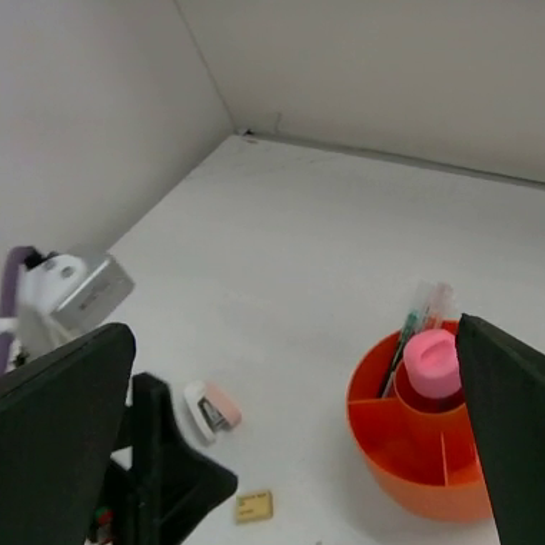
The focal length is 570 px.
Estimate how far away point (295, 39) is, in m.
0.80
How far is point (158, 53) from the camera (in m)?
0.89
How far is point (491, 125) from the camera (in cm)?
71.1
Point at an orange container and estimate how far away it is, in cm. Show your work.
Location: (419, 451)
Edges: (373, 349), (460, 521)
Size in pixels = √((460 − 373)² + (521 − 349)²) = 193 px
Physical size ≈ 14.8 cm
Distance from the camera = focal length × physical size ÷ size in pixels = 570 × 14.8 ÷ 193 = 43.7 cm
